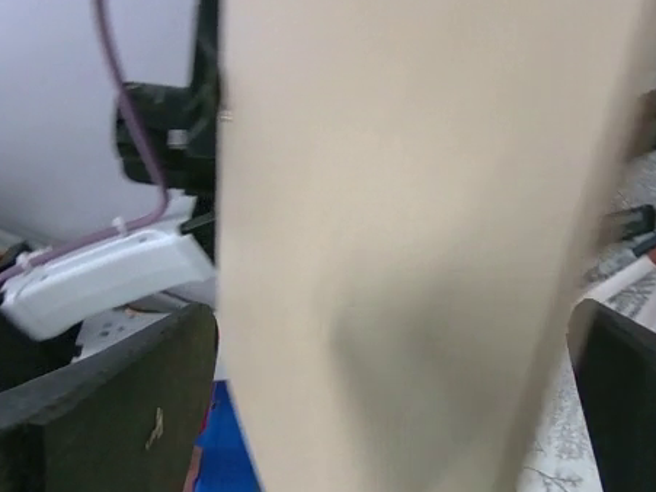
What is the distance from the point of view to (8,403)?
0.301ft

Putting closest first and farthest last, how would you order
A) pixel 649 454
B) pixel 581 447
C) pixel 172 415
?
1. pixel 649 454
2. pixel 172 415
3. pixel 581 447

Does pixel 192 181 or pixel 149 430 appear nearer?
pixel 149 430

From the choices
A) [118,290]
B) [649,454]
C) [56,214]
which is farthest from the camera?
[56,214]

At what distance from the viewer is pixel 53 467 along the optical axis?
81 millimetres

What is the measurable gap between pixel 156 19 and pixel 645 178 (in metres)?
0.546

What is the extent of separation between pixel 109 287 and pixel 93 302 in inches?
0.83

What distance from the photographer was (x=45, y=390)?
9.6cm

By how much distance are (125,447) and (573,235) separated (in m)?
0.074

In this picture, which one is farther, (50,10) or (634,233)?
(50,10)

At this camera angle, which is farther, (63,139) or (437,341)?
(63,139)

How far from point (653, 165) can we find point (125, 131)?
404mm

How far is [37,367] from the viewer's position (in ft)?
1.844

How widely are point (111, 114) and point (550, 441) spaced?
61.8cm

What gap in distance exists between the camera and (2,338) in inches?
21.61

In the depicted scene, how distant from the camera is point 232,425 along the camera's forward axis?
0.927 meters

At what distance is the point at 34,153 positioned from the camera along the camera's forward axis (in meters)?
0.815

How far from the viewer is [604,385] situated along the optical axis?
0.117 meters

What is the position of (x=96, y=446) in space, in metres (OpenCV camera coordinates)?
(-0.032, 0.028, 0.092)

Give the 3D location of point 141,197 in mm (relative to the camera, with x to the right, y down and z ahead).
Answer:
(-242, -65, 856)

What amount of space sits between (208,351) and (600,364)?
8.3 centimetres

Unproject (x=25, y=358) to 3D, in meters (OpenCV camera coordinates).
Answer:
(-0.251, 0.094, 0.556)

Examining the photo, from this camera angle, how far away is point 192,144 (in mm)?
335
